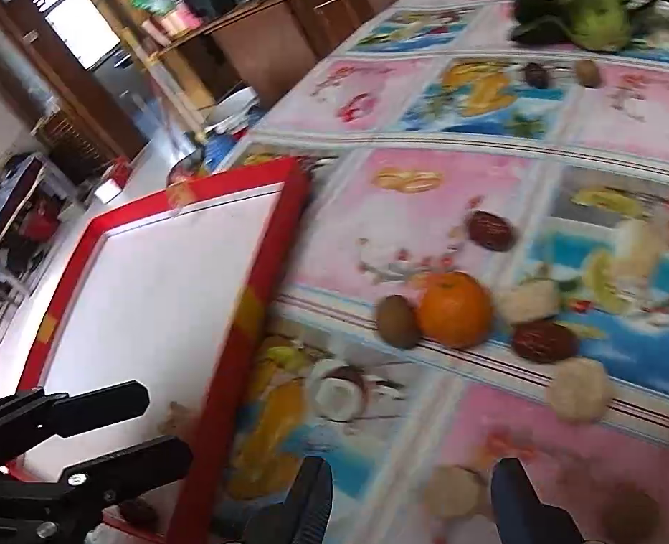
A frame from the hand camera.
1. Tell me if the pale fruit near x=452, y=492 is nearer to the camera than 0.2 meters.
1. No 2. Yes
2
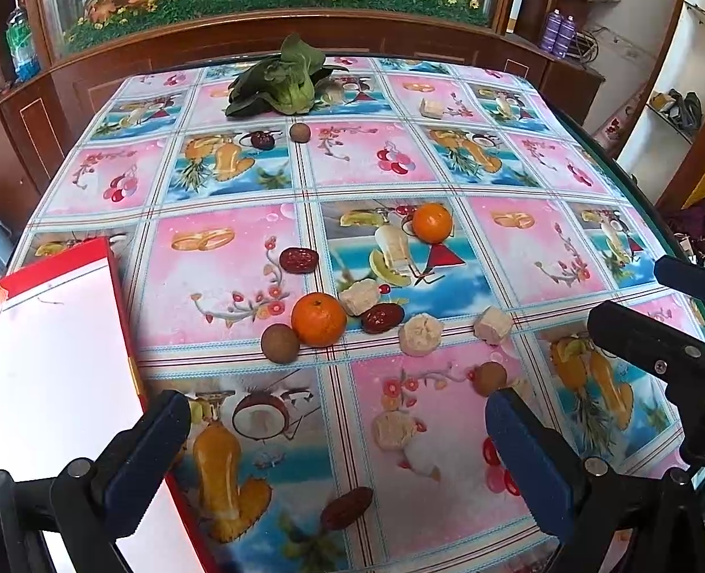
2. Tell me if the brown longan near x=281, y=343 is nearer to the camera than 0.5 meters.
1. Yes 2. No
1
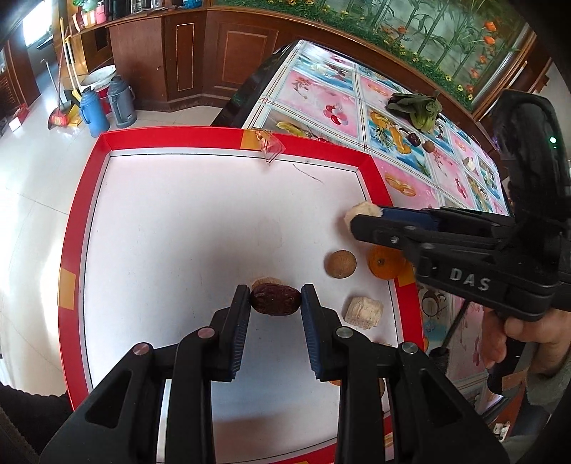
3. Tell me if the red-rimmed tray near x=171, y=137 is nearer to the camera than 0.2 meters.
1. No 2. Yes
2
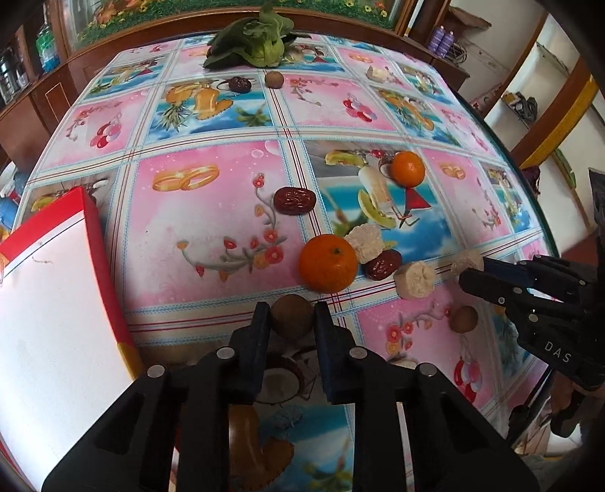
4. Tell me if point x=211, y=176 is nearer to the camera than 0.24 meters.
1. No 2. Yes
2
